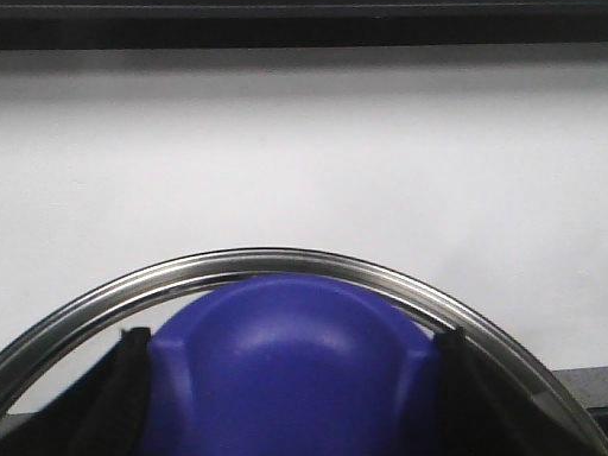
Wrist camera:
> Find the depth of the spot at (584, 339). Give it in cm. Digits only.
51.7
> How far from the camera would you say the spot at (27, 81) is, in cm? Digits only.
36.8
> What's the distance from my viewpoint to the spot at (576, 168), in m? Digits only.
0.442
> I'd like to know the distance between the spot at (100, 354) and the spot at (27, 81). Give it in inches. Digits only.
12.8
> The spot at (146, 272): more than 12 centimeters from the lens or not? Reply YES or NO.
YES.
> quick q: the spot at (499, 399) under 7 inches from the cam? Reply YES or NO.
YES.
